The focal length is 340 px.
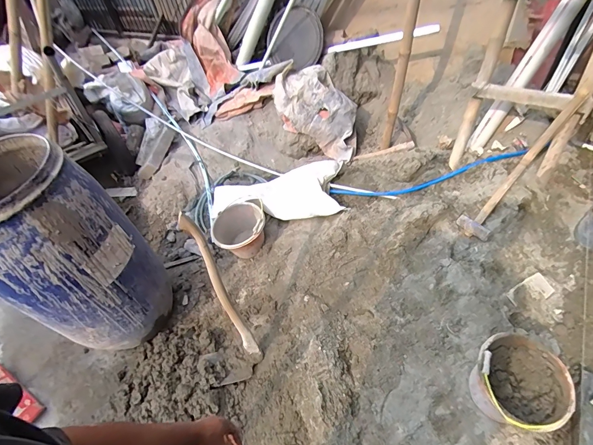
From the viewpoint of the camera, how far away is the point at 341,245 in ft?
5.734

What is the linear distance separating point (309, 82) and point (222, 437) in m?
1.956

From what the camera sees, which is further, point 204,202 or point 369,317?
point 204,202

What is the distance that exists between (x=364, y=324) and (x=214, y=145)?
1528 millimetres

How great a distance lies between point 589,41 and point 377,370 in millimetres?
2017

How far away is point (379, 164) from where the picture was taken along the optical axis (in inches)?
78.69

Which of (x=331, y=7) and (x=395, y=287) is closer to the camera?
(x=395, y=287)

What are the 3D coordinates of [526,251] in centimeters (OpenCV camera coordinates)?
(107.6, 13.4, 158.6)

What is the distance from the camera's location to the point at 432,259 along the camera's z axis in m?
1.525

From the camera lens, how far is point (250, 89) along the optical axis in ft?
7.322

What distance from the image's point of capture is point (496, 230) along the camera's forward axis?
158.8 cm

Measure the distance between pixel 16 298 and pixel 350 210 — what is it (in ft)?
4.755

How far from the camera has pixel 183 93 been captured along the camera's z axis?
2.513 meters

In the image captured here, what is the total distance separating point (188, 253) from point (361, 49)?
5.543ft

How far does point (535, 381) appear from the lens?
3.769 ft

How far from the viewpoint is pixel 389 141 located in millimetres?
2241

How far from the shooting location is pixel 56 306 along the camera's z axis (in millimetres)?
1193

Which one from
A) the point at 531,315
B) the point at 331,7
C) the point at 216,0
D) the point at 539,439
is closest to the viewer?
the point at 539,439

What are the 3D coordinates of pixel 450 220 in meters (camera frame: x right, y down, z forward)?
(0.756, -0.008, 1.657)

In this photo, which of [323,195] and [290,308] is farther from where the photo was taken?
[323,195]

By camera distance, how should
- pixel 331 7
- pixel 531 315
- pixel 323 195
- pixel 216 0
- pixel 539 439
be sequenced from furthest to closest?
pixel 216 0
pixel 331 7
pixel 323 195
pixel 531 315
pixel 539 439

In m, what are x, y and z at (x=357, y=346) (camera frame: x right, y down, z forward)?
(0.258, 0.519, 1.420)

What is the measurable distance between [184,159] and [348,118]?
1.142 metres
